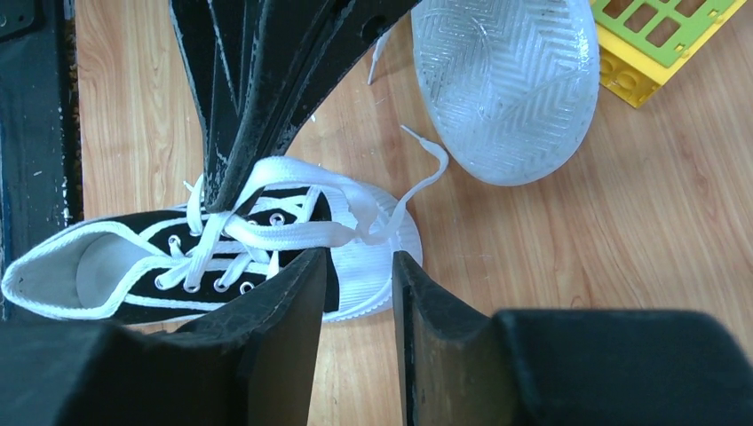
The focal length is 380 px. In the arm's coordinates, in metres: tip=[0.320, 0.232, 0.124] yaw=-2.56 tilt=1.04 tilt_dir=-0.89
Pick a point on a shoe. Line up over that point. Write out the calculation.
Shoe: pixel (505, 52)
Where the gripper would land: (383, 261)
Error right in the image ≈ 0.069 m
Error up in the image ≈ 0.108 m
Image right, in the arm's axes = (cos(yaw), sin(yaw)) = (cos(-2.56), sin(-2.56)) = (-0.836, -0.549)
Image up, in the arm's axes = (-sin(yaw), cos(yaw)) = (0.549, -0.836)
Move = error right × image right + error up × image up = 0.069 × (-0.836, -0.549) + 0.108 × (0.549, -0.836) = (0.002, -0.128) m
Goal = tip + move = (0.320, 0.232) + (0.002, -0.128) = (0.322, 0.104) m
Length of the move = √(0.002² + (-0.128)²) = 0.128 m
Lined up to begin with (within 0.02 m)? 0.128 ≥ 0.02, so no
